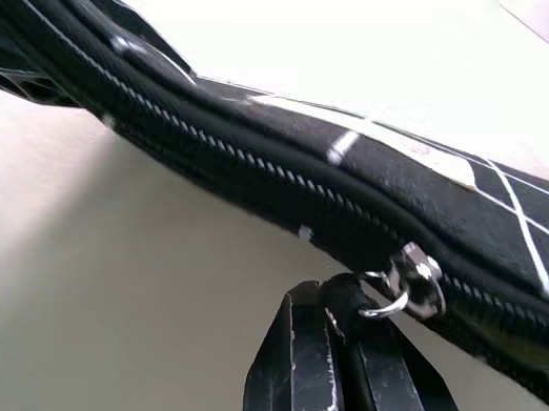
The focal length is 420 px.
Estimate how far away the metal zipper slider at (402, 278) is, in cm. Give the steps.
True size ≈ 1.1 cm
Endpoints: (402, 310), (403, 247)
Size in pixels = √((403 − 402)² + (310 − 247)²) = 63 px
Depth = focal length × true size / size in pixels = 420 × 1.1 / 63 = 7.3 cm
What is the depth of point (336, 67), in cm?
18.8
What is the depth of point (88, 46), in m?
0.069
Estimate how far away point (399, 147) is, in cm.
8.5
